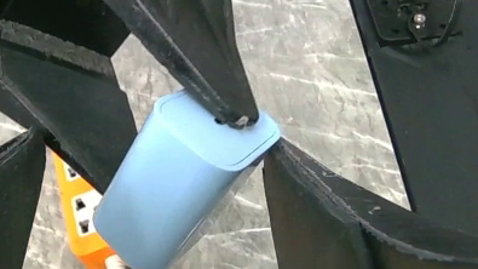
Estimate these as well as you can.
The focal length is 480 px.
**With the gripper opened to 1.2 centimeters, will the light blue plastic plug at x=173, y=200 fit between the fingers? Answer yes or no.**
No

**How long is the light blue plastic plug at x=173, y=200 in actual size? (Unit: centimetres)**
Approximately 4 centimeters

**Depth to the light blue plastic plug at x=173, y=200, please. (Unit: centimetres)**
Approximately 12 centimeters

